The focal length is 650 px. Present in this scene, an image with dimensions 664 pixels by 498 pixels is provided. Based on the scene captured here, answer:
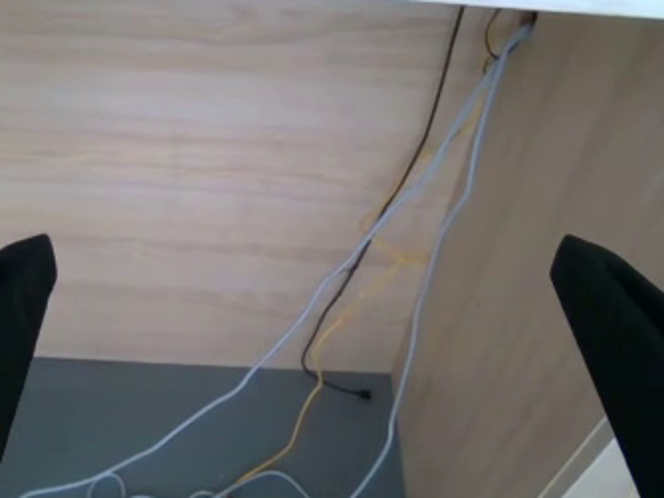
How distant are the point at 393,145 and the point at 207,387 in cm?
58.1

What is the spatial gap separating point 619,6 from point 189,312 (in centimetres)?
95.4

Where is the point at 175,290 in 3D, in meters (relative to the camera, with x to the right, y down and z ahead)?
(-0.267, 0.073, 1.113)

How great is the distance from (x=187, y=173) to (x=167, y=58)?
0.18m

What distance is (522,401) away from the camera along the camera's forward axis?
0.74 metres

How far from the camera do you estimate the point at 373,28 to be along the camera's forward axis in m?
0.83

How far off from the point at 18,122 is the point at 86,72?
0.13m

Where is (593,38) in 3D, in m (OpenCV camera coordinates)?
(0.247, -0.198, 0.665)

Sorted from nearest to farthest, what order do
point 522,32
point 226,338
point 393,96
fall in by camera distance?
point 522,32 < point 393,96 < point 226,338

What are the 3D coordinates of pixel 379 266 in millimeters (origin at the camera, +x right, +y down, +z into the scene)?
(79, 32, 1102)

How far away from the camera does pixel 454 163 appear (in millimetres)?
961

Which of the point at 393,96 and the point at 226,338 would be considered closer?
the point at 393,96

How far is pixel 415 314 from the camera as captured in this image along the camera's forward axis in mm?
1147

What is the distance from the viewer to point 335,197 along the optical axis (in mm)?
999

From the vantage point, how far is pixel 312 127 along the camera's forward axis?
0.91 m

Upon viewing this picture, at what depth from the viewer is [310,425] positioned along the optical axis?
1.19 m

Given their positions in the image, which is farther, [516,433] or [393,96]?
[393,96]

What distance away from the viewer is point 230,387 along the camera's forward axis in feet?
4.00

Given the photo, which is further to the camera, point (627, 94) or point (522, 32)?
point (522, 32)

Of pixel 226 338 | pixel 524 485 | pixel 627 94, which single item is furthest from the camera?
pixel 226 338

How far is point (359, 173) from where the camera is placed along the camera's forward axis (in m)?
0.97

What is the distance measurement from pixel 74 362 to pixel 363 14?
830mm

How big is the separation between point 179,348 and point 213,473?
242 mm
